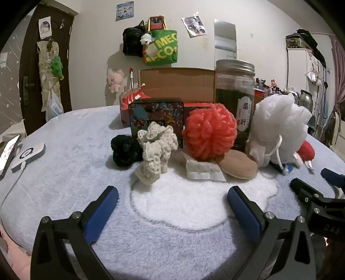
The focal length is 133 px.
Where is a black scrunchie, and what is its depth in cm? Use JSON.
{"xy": [125, 151], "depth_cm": 12.7}
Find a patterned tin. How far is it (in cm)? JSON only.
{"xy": [156, 121], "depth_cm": 16.0}
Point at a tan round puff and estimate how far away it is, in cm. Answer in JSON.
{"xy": [238, 163], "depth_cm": 12.7}
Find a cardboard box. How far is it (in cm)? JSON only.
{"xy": [177, 84], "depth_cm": 45.0}
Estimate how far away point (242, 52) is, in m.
1.124
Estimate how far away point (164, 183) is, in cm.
12.2
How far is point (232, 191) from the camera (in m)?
0.097
